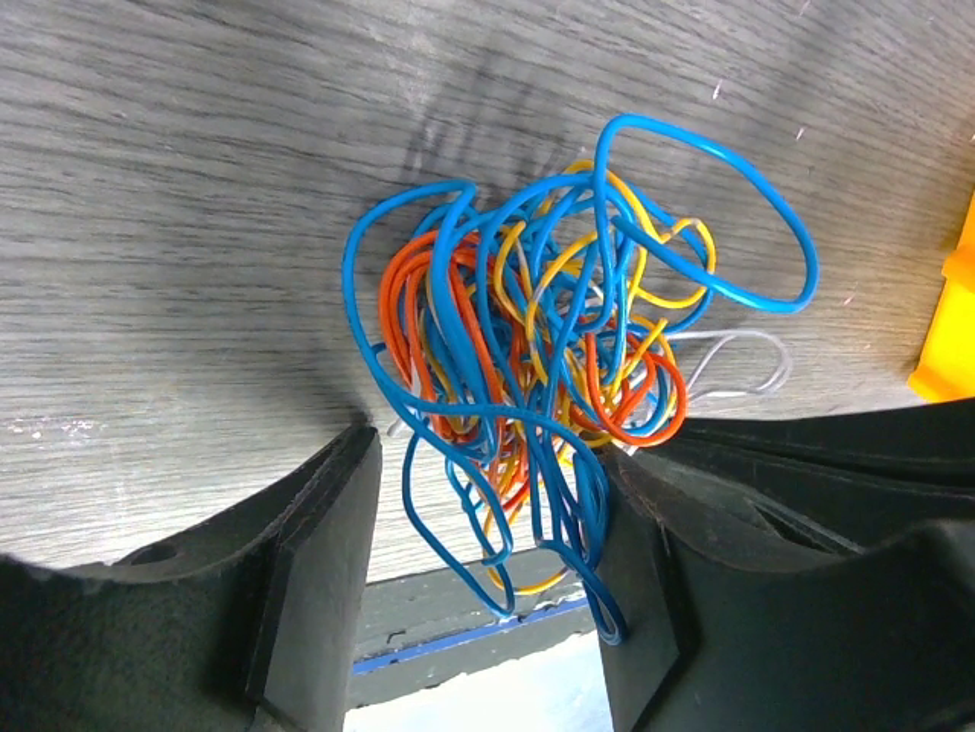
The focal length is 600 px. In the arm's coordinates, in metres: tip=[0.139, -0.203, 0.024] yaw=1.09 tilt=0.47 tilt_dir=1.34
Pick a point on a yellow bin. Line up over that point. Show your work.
Yellow bin: at (942, 377)
Going straight down, the gripper lands at: (475, 442)
Error right in the image: about 0.235 m
Error up in the image: about -0.072 m, ignoring height (the point only appears above the landing spot because of the viewpoint)
Image right, in the arm's axes = (cos(yaw), sin(yaw)) = (cos(1.09), sin(1.09)) = (0.462, 0.887)
Image up, in the arm's axes = (-sin(yaw), cos(yaw)) = (-0.887, 0.462)
Move = error right * image right + error up * image up = 0.235 * (0.462, 0.887) + (-0.072) * (-0.887, 0.462) = (0.172, 0.175) m
Goal = tip + move = (0.139, -0.203) + (0.172, 0.175) = (0.311, -0.028) m
Distance to move = sqrt(0.172^2 + 0.175^2) = 0.245 m
Lined up already (within 0.02 m)? 0.245 >= 0.02, so no
